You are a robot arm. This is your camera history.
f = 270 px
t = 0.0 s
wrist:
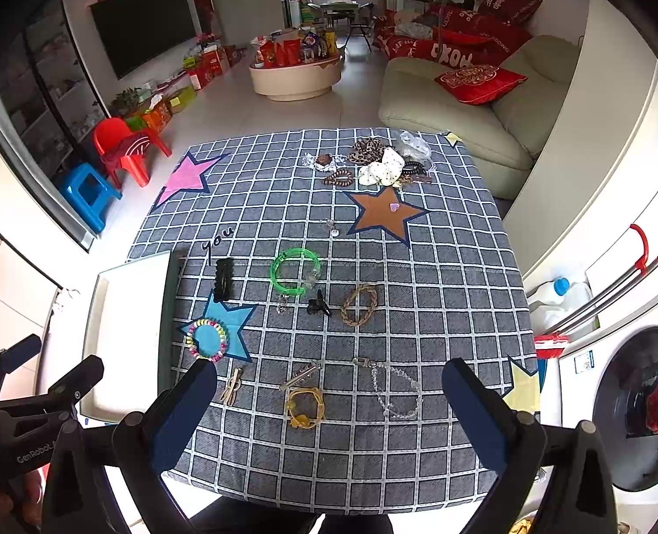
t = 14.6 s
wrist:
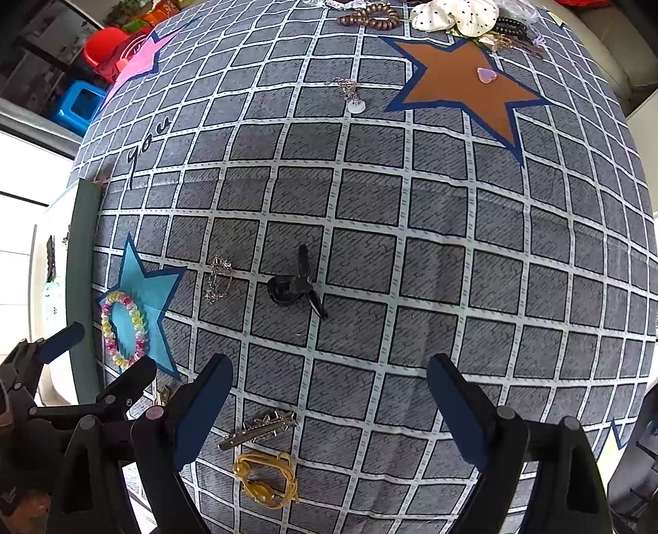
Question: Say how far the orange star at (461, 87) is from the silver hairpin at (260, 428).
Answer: Roughly 0.289 metres.

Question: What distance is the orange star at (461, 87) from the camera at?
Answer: 0.156 metres, roughly.

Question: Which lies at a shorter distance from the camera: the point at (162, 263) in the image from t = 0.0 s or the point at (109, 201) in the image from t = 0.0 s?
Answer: The closer one is the point at (162, 263) in the image from t = 0.0 s.

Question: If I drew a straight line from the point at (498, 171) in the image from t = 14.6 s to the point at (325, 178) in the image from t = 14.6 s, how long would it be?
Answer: Around 0.117 metres, point to point.

